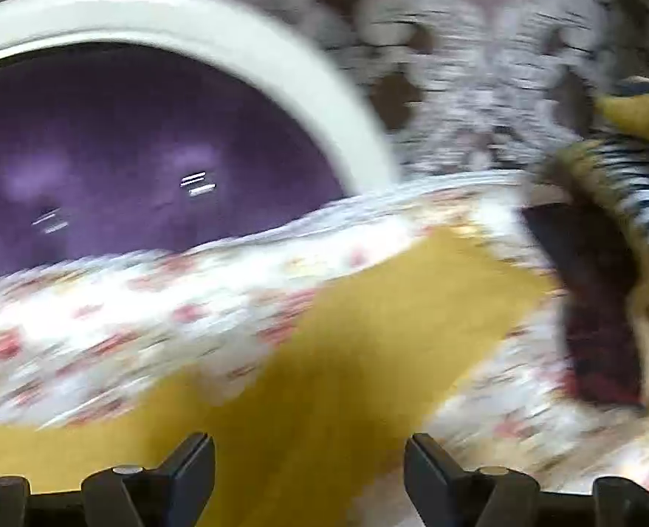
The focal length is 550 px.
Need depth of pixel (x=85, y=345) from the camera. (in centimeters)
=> 28.5 cm
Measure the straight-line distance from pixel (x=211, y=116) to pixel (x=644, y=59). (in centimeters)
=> 28.5 cm
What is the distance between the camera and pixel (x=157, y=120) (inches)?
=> 12.2 in
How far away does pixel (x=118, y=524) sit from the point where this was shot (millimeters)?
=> 71 mm
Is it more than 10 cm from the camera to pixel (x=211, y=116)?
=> Yes
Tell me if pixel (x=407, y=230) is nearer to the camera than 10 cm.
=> No
